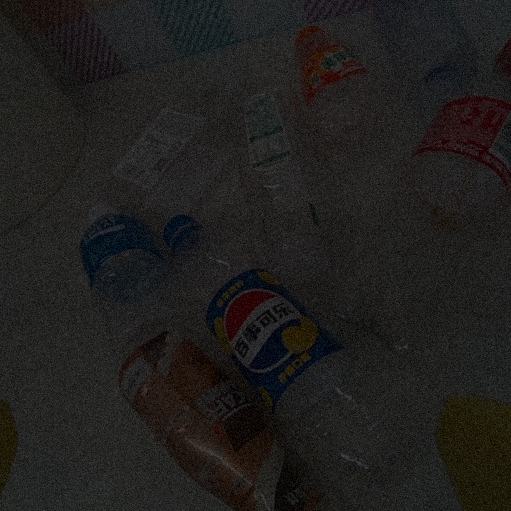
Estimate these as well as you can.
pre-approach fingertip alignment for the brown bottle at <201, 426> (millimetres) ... left 11 / down 117
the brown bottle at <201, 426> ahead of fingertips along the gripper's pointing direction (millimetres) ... 104
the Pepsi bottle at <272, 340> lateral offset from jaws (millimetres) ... right 28
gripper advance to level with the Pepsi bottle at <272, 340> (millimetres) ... 127
